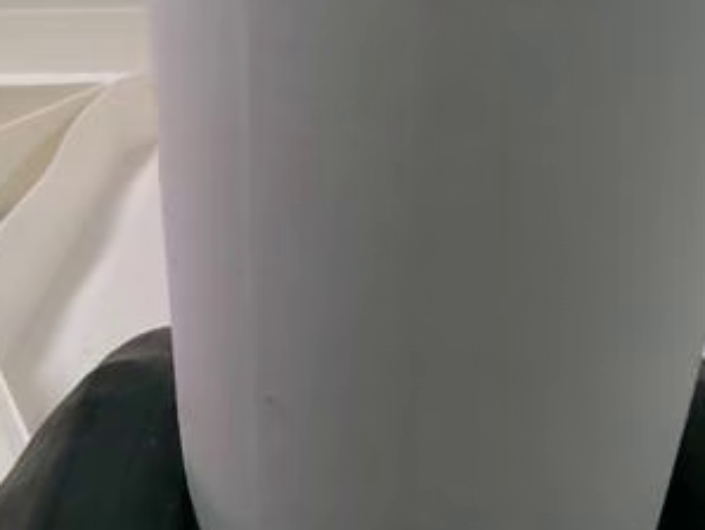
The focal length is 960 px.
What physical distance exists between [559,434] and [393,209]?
1.6 cm

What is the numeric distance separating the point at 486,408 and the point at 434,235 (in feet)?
0.034

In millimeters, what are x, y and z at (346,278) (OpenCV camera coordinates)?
(0, 1, 52)

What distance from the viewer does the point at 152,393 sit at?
6.9 cm

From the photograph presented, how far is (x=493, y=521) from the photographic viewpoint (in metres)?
0.056

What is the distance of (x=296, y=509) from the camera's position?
58 mm

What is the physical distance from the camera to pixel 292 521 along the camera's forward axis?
0.058 meters

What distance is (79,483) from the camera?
0.062 meters

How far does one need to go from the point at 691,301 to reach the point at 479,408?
0.015m

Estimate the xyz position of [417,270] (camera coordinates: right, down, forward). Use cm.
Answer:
(0.3, 0.0, 5.1)

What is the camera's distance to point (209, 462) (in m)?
0.061

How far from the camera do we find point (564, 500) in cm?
5.7

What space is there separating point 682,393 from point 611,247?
13mm

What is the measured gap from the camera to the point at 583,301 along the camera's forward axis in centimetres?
5.3

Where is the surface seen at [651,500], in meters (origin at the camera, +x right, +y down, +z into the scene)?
(0.019, 0.015, 0.062)

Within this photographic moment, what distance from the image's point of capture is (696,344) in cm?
6.0
